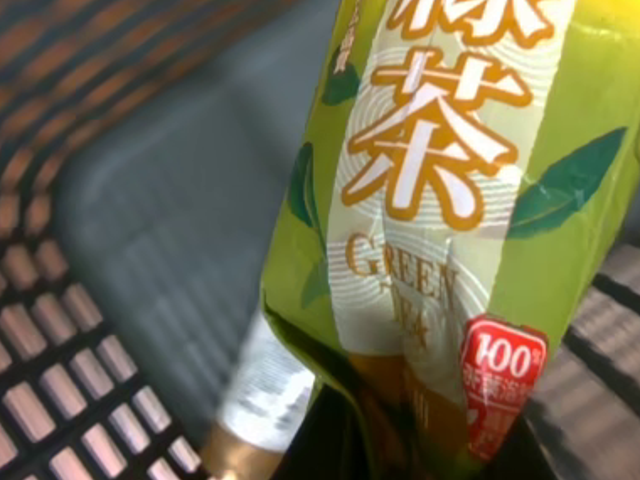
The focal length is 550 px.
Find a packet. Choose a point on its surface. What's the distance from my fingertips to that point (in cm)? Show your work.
Where the fingertips would meet: pixel (396, 404), depth ~ 9.5 cm
Packet: pixel (517, 21), depth ~ 7.0 cm
Ahead = object depth - fingertip depth = 7.0 - 9.5 = -2.5 cm
Right of the fingertips ~ 1.6 cm
Down from the fingertips ~ -5.8 cm
Distance = sqrt(ahead**2 + right**2 + down**2) = sqrt((-2.5)**2 + 1.6**2 + (-5.8)**2) = 6.5 cm
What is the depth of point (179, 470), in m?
0.30
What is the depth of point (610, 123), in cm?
6.9
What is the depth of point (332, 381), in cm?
8.1
